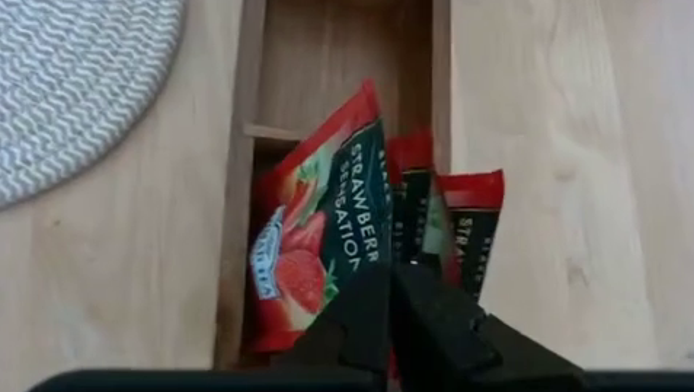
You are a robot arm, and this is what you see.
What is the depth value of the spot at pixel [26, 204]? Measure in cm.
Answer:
approximately 17.5 cm
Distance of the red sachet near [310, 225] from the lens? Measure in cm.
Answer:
approximately 13.6 cm
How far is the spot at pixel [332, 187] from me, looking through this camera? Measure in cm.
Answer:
approximately 13.3 cm
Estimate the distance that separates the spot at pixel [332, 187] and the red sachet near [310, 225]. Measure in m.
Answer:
approximately 0.013 m
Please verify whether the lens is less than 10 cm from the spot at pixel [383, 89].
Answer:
no
